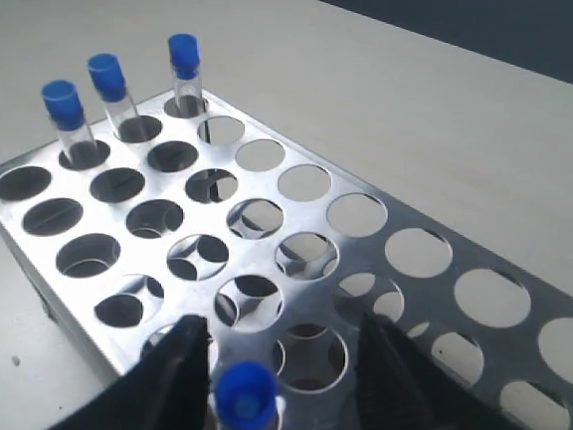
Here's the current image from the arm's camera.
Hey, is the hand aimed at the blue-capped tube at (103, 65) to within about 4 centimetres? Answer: nope
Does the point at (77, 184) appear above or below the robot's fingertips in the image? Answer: above
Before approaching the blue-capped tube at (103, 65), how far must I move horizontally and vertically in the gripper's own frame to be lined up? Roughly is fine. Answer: left by 7 centimetres, up by 6 centimetres
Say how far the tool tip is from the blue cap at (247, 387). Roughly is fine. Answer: 3 centimetres
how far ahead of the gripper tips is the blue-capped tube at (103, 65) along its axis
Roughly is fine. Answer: 9 centimetres
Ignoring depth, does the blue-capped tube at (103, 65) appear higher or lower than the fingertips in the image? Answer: higher
